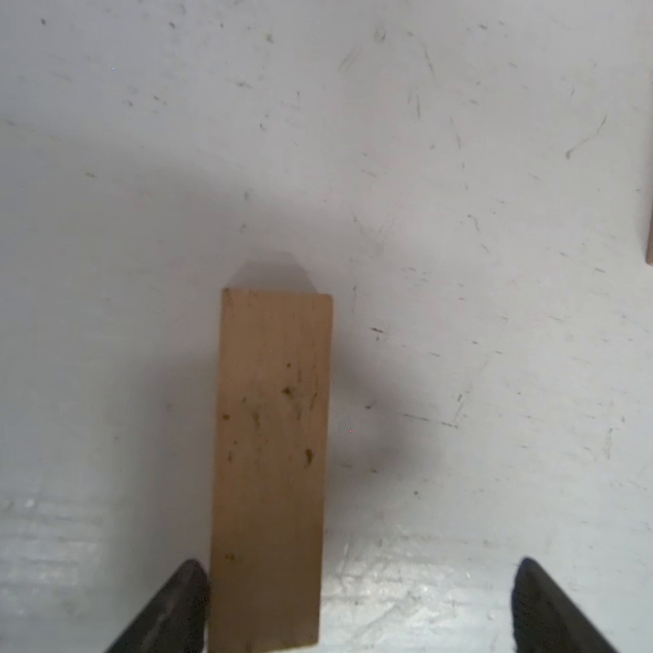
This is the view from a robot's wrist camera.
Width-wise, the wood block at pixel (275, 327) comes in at 2.3 centimeters.
